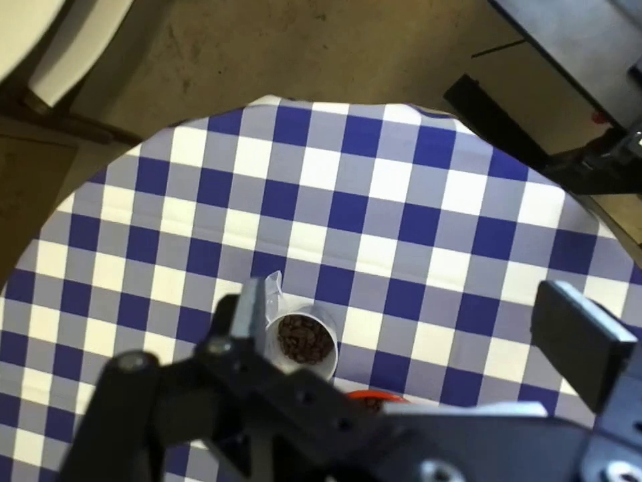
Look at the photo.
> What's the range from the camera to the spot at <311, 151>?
Roughly 57.1 cm
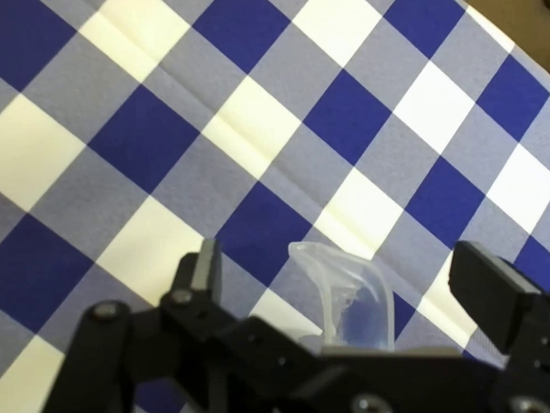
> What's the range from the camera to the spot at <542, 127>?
Roughly 29.2 cm
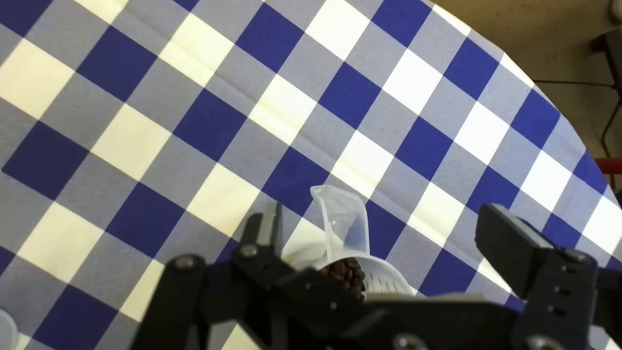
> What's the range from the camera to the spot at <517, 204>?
Roughly 33.2 cm
